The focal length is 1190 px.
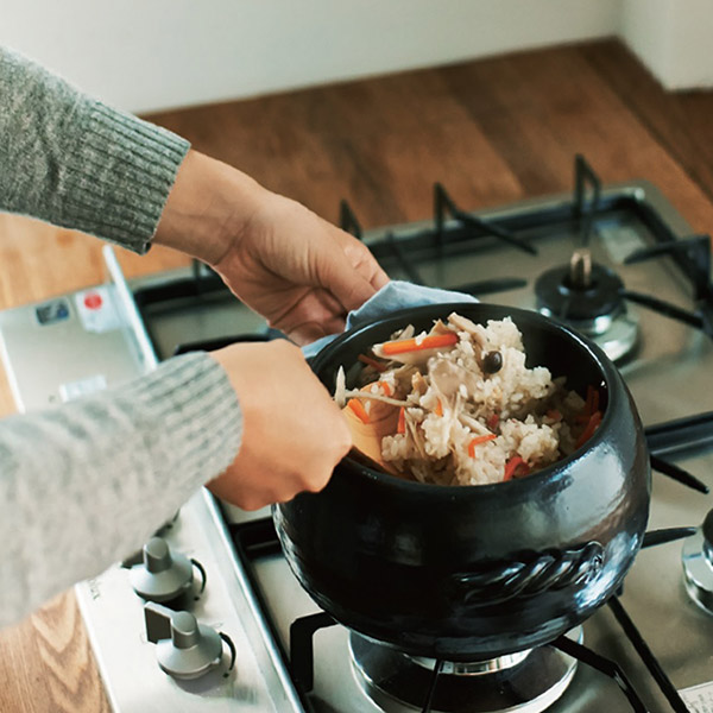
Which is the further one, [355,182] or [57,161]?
[355,182]

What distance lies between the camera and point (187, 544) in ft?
3.11

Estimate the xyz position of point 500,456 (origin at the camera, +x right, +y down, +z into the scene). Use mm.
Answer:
(89, 62, 737)

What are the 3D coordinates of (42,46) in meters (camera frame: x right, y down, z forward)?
(-0.41, -0.41, 1.57)

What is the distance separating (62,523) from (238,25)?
116cm

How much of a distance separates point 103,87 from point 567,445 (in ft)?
3.49

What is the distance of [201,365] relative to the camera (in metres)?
0.65

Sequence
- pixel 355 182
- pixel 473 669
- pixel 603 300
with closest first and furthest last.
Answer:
pixel 473 669 → pixel 603 300 → pixel 355 182

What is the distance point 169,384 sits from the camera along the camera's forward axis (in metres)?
0.63

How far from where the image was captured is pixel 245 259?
999 millimetres

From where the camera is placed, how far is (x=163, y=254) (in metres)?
1.40

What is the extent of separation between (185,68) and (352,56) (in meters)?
0.23

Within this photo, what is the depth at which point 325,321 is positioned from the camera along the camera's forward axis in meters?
1.03

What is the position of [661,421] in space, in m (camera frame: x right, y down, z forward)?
(0.27, 0.06, 1.04)

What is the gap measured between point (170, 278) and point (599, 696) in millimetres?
636

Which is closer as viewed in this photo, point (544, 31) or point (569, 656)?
point (569, 656)

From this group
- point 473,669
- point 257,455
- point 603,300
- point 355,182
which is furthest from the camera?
point 355,182

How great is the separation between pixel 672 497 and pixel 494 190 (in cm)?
58

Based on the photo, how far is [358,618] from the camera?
2.37ft

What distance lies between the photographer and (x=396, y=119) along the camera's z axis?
159 centimetres

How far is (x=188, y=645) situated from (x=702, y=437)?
0.47 metres

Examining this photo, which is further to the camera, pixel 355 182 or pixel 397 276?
pixel 355 182

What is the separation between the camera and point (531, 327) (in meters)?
0.82
